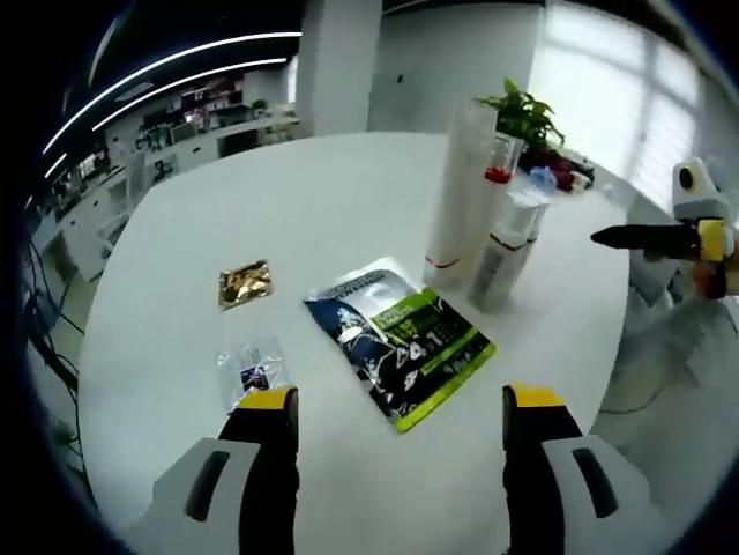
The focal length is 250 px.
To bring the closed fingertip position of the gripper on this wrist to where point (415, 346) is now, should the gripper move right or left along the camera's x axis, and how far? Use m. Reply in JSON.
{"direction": "right", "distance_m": 0.021}

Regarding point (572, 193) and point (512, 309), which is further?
point (572, 193)

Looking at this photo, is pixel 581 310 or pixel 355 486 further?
pixel 581 310

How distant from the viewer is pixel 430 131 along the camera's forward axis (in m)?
2.471

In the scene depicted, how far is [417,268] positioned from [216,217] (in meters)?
0.363

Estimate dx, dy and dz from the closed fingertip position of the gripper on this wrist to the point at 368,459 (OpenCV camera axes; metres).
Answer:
(-0.014, 0.067, 0.011)

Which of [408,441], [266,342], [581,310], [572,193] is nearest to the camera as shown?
[408,441]

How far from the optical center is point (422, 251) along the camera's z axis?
1.022ft

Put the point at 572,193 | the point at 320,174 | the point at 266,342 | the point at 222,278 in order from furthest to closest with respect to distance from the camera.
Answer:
the point at 572,193 → the point at 320,174 → the point at 222,278 → the point at 266,342

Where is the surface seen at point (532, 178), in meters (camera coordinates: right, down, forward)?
(0.478, -0.364, 0.680)

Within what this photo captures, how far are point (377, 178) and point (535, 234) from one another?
0.393m

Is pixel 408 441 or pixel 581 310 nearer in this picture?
pixel 408 441

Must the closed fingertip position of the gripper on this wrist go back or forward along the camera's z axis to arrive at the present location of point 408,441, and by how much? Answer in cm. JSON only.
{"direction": "forward", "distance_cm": 2.3}

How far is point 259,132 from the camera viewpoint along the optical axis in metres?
2.237

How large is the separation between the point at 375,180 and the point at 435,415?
1.516 ft

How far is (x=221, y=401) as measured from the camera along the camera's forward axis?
0.143 meters

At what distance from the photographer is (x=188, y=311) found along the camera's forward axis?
19.8 centimetres

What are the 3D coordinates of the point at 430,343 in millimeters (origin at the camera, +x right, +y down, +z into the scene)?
(32, 51, 207)

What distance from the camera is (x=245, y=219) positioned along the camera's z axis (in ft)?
1.118

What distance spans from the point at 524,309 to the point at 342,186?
0.391m

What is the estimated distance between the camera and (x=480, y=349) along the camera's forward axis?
8.15 inches

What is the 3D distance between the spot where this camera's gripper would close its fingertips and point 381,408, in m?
0.055

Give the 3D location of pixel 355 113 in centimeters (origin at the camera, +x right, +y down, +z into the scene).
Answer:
(-43.9, -198.2, 230.6)

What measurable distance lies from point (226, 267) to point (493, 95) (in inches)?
104.89

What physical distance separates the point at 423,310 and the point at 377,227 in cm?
16.3

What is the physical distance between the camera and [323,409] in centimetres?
15.8

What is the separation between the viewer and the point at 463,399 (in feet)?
0.571
